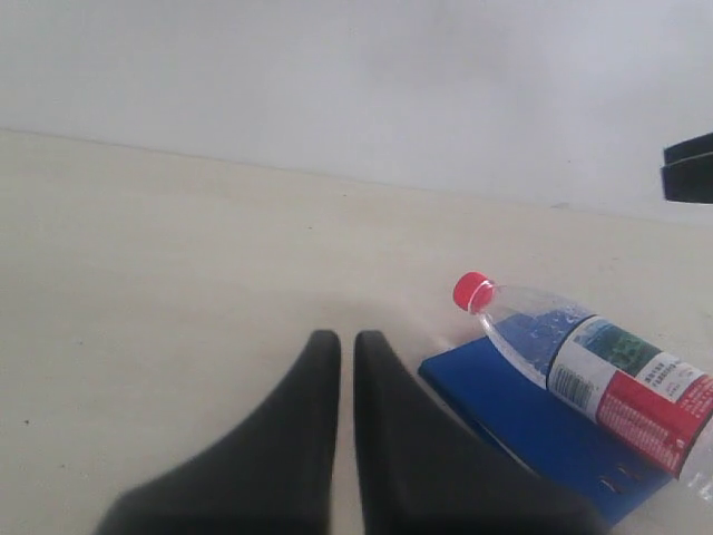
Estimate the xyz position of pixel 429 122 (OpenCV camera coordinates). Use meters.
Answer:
(0.090, -0.144, 0.657)

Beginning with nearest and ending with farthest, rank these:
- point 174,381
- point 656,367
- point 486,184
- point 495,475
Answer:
point 495,475 < point 656,367 < point 174,381 < point 486,184

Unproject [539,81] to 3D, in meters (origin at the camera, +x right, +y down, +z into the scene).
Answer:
(0.213, -0.185, 0.634)

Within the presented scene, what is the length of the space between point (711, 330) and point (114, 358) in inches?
20.98

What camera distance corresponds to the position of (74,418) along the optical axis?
0.320m

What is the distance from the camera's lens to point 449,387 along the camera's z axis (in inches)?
15.36

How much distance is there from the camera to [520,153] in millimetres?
684

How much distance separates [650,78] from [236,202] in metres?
0.489

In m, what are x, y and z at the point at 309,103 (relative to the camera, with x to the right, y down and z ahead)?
(-0.053, -0.162, 0.637)

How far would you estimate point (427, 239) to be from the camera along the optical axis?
59.1cm

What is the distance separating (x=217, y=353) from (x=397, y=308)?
160 millimetres

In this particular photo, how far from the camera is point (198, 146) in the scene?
66.1cm

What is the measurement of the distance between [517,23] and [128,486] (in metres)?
0.561

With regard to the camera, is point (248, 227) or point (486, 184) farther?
point (486, 184)

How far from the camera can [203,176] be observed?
623 mm

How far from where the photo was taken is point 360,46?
0.604 m

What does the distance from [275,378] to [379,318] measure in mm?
113

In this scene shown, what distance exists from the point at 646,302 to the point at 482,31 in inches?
13.08

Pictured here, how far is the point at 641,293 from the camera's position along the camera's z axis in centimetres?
57.5

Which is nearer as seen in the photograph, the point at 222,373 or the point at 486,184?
the point at 222,373

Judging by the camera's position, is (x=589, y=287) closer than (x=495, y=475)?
No

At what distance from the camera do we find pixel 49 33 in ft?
1.907

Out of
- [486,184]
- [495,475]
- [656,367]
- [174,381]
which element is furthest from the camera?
[486,184]
